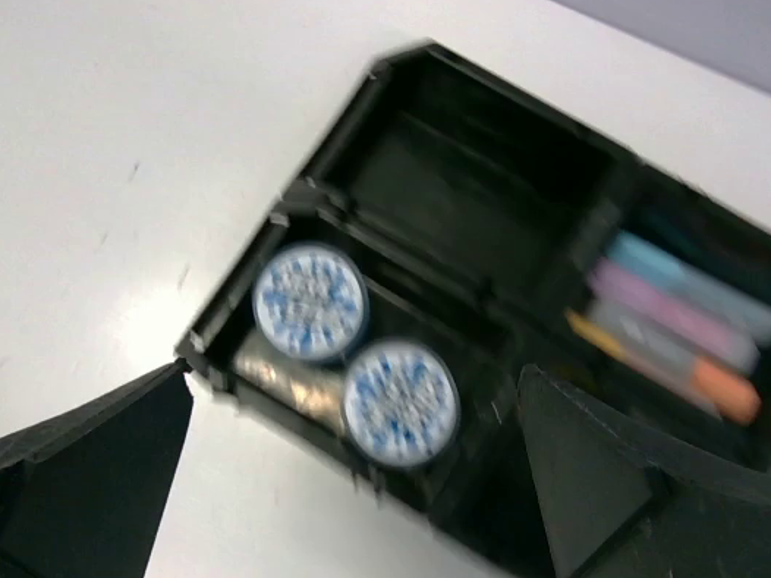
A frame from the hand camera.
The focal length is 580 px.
> The blue-and-white tape roll seen at 311,298 sideways from the fingers: how far? (in mm)
left by 30 millimetres
> Is the black tray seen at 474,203 inside 400 millimetres of the manipulator's finger tips? Yes or no?
yes
> How far must the jaws travel forward to reach the level of the blue-and-white tape roll seen at 311,298? (in mm)
126 millimetres
